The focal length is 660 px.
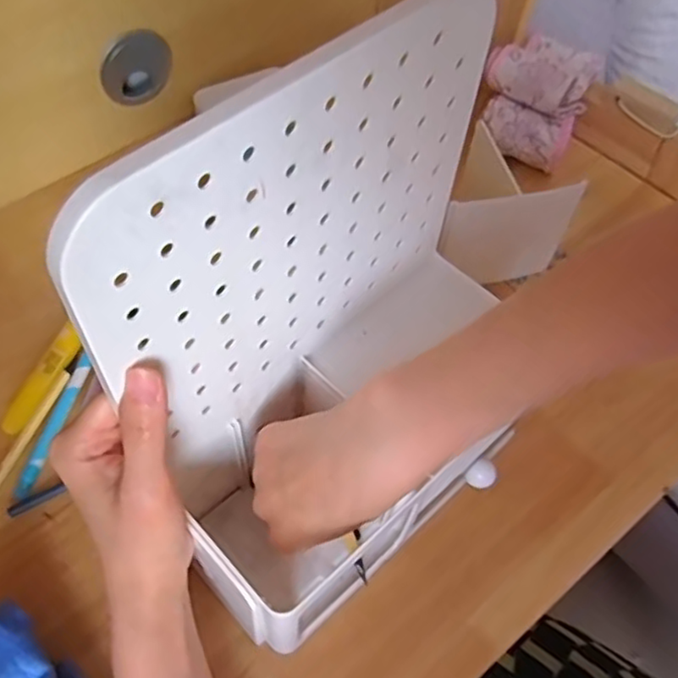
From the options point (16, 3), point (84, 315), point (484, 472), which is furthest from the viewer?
point (16, 3)

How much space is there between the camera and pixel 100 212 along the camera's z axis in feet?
0.666

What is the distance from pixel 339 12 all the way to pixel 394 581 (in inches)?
22.28

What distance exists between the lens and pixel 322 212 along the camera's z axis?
0.977 feet

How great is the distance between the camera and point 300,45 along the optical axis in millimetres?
698

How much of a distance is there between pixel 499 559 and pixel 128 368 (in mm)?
276

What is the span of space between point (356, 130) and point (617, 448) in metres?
0.307

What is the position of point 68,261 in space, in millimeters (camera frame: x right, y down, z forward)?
(-87, -25, 205)

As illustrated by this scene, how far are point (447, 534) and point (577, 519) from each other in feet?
0.287

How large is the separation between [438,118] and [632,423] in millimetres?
268

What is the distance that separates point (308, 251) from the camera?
1.020 feet

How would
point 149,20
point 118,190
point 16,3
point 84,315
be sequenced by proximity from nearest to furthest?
point 118,190 < point 84,315 < point 16,3 < point 149,20

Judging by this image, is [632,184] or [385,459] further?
[632,184]

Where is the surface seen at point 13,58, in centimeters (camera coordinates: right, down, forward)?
(-25.4, -21.9, 49.8)

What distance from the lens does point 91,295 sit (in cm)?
22.1

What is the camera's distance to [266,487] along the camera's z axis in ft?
1.132

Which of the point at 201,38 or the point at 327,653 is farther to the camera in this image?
the point at 201,38

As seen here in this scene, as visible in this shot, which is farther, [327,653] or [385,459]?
[327,653]

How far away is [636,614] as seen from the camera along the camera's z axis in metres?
1.117

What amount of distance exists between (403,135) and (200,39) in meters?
0.380

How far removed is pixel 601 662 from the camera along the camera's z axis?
60.2 centimetres

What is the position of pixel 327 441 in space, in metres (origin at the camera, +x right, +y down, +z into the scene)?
(-0.006, 0.048, 0.311)

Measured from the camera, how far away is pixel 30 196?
0.557 meters
